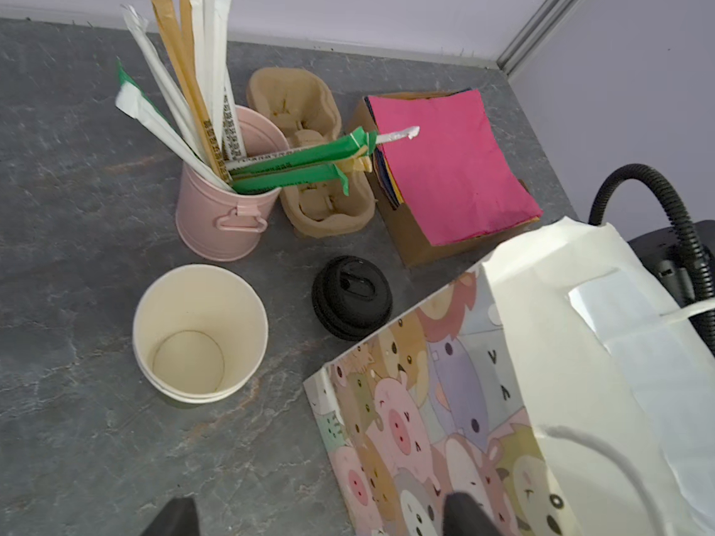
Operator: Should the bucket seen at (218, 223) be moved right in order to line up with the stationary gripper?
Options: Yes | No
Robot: Yes
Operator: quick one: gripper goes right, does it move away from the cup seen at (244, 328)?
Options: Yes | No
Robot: Yes
